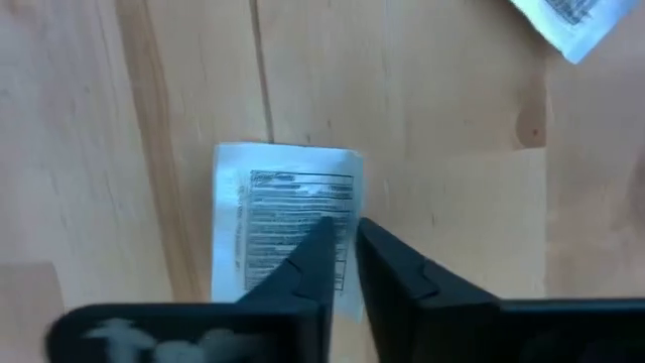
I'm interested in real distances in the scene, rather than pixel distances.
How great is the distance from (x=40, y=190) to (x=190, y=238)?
0.06 metres

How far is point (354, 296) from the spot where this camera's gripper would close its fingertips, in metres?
0.02

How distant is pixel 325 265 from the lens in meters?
0.07

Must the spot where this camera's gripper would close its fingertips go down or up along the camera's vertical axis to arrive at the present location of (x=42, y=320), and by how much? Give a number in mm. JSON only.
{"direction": "down", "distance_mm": 35}

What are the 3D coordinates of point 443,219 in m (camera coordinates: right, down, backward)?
(0.040, 0.013, -0.107)

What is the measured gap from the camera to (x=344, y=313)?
115 mm

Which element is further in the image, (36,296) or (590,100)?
(36,296)

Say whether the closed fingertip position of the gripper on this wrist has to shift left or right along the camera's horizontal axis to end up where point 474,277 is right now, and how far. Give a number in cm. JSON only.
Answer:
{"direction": "right", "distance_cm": 4.1}

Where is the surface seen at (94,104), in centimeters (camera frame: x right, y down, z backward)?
(-7.4, -2.4, -10.7)

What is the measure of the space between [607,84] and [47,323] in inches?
8.18

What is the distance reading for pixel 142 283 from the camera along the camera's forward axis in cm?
11.8

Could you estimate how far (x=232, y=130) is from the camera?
105mm

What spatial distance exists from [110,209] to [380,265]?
0.308ft

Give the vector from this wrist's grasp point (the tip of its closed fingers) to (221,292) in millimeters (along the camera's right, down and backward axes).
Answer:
(-46, 21, -6)

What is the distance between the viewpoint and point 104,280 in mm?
119

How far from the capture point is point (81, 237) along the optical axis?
0.12 meters

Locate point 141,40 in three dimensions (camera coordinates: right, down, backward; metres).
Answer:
(-0.056, -0.043, -0.102)

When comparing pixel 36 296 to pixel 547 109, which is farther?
pixel 36 296

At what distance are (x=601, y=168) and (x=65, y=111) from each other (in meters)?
0.17

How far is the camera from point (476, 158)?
0.10m

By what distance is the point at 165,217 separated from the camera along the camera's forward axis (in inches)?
4.43

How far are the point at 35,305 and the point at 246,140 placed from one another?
10.4cm

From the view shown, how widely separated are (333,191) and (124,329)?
78mm

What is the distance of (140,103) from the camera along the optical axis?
106 millimetres

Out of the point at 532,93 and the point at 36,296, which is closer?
the point at 532,93
